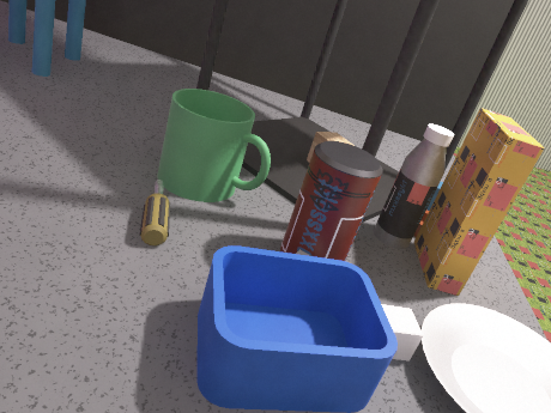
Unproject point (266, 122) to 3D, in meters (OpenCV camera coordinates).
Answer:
(-0.014, -0.137, 0.778)

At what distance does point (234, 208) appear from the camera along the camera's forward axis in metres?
0.54

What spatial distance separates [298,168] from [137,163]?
21.4 centimetres

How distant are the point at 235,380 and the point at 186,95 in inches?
13.34

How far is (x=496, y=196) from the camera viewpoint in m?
0.45

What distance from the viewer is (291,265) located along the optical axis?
389 millimetres

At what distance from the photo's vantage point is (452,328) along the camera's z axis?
0.44m

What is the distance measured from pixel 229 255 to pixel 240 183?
175 mm

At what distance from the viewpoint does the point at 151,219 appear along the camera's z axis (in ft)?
1.44

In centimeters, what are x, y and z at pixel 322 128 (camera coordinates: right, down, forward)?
(8.3, -13.7, 83.2)

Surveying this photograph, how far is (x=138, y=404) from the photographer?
30.8cm

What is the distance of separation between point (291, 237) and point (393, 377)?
15.4cm

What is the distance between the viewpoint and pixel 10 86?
645mm

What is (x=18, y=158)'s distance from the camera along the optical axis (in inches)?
19.94

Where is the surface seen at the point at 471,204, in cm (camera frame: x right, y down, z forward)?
(19.1, -0.2, 45.7)

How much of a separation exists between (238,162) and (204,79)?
0.557 feet

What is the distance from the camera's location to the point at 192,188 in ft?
1.71

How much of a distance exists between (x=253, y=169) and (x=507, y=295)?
341mm
